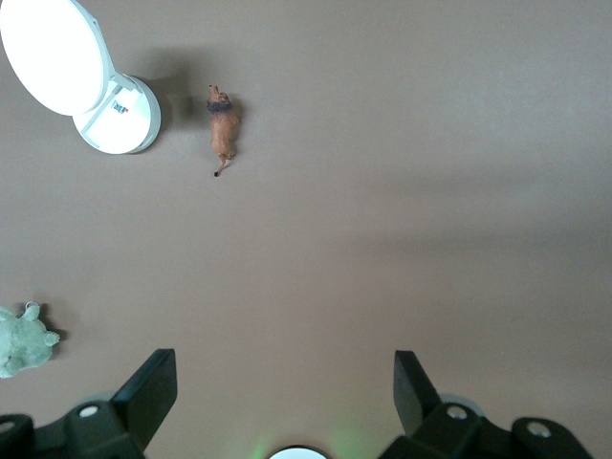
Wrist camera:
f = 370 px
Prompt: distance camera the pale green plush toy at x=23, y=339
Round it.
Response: Approx. 0.62 m.

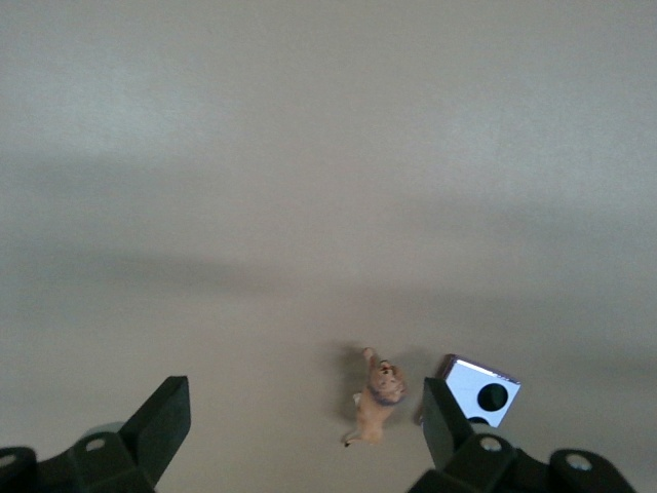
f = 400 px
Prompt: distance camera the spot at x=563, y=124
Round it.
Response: Approx. 0.35 m.

